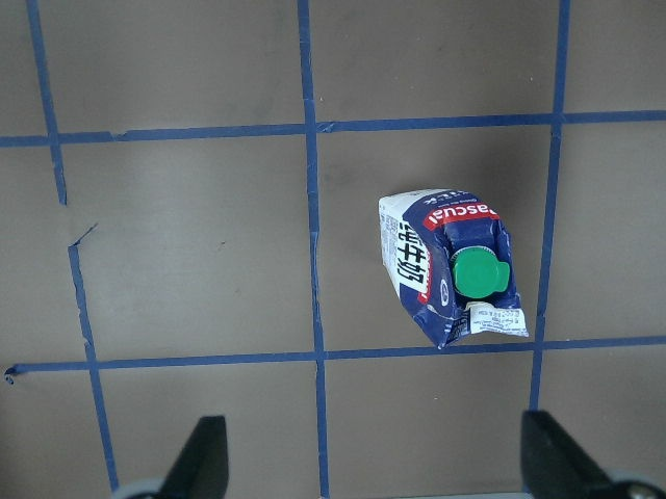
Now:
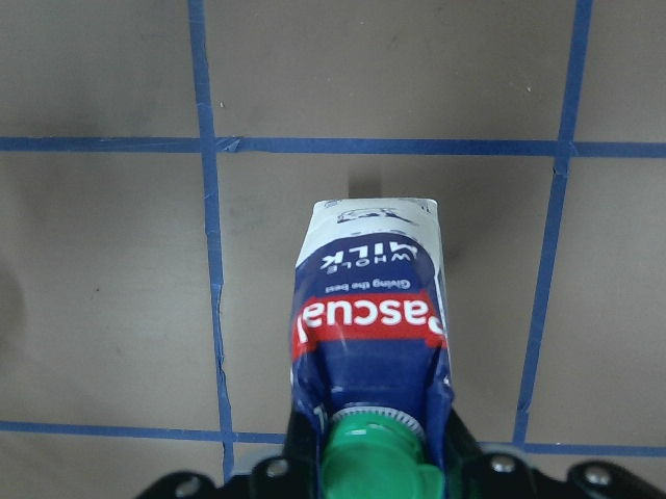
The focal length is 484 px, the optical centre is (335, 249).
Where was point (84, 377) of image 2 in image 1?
[209, 315]
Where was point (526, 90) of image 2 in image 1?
[529, 80]
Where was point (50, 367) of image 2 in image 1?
[182, 309]
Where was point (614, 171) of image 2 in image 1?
[592, 132]
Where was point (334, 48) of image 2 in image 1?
[400, 56]
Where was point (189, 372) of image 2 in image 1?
[292, 304]
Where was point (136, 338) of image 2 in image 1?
[252, 279]
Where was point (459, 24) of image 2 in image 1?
[483, 37]
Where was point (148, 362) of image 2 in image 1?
[260, 298]
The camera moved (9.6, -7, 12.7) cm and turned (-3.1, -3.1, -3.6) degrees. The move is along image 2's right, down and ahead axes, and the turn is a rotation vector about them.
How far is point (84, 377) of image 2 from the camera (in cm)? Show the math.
Same point in image 1: (209, 315)
Lens distortion: small
Without the rotation = (209, 315) rotated by (3.1, 3.1, 3.6) degrees = (234, 281)
Parallax in x = 234 - 84 = 150 px
Pixels from centre = 234 - 335 = -101 px
Depth = (focal length * move right - pixels from centre * move ahead) / parallax = (484 * 9.6 - (-101) * 12.7) / 150 = (4646.4 - (-1282.7)) / 150 = 5929.1 / 150 = 39.5 cm
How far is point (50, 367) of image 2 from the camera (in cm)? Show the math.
Same point in image 1: (182, 309)
Lens distortion: small
Without the rotation = (182, 309) rotated by (3.1, 3.1, 3.6) degrees = (208, 273)
Parallax in x = 208 - 50 = 158 px
Pixels from centre = 208 - 335 = -127 px
Depth = (focal length * move right - pixels from centre * move ahead) / parallax = (484 * 9.6 - (-127) * 12.7) / 158 = (4646.4 - (-1612.9)) / 158 = 6259.3 / 158 = 39.6 cm
